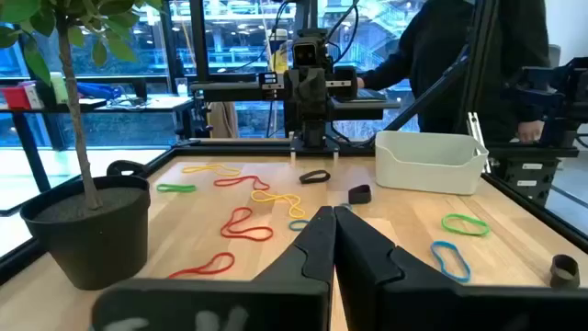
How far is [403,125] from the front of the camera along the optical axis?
2.396 feet

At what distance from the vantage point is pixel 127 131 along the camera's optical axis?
3523 millimetres

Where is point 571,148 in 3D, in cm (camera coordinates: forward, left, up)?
(72.1, -67.2, 4.9)

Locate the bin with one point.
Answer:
(427, 162)

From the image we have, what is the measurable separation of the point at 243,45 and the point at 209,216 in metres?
2.937

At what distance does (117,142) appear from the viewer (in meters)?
3.570

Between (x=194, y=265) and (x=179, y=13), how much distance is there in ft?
10.130

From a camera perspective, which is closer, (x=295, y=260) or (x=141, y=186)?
(x=295, y=260)

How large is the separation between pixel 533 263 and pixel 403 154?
0.342 meters

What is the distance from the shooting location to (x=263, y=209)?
1.654ft

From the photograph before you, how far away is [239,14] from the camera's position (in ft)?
9.775

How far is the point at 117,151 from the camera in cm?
354.8

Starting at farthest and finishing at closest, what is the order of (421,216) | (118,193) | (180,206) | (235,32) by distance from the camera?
(235,32) → (180,206) → (421,216) → (118,193)

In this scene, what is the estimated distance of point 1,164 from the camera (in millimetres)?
3240

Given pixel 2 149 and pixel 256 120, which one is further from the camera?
pixel 2 149

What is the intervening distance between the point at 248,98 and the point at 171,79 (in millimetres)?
2179

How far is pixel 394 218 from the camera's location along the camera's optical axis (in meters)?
0.468

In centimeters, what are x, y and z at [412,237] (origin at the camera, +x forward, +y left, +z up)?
(41.9, -16.4, -9.7)
